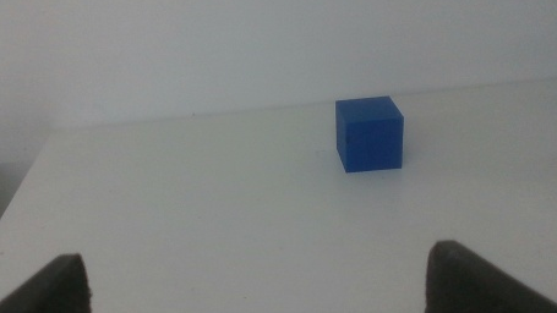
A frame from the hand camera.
For alignment with the blue cube seen at (x=367, y=133), would you move the gripper left or right? right
What is the forward (approach-axis) distance from the jaw tips to the blue cube seen at (x=367, y=133)? ~13.7 inches
